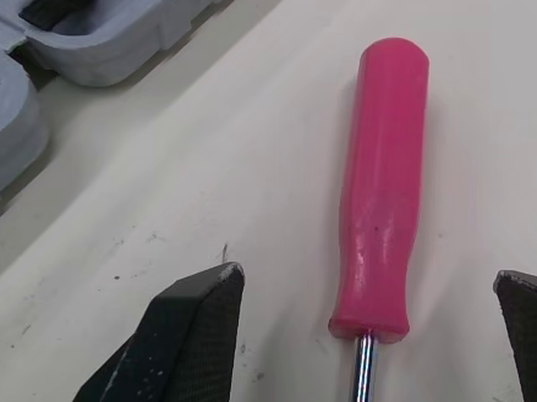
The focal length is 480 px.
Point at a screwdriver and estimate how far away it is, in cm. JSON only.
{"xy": [382, 187], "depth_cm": 11.7}
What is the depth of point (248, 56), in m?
0.153
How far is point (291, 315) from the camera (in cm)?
12.3
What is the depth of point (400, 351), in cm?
12.1
